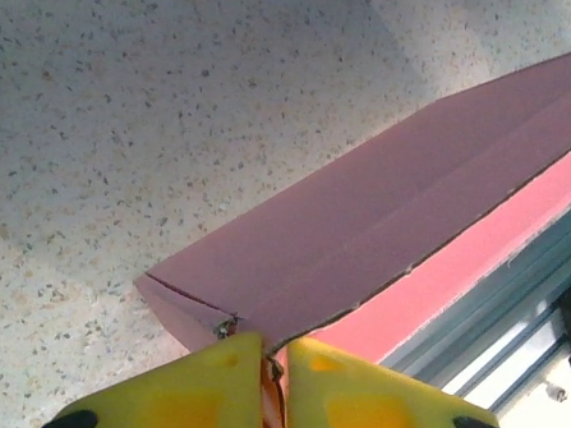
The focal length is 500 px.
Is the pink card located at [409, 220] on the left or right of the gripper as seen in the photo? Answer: right
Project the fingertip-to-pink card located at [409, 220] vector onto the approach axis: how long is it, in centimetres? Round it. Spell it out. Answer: four centimetres
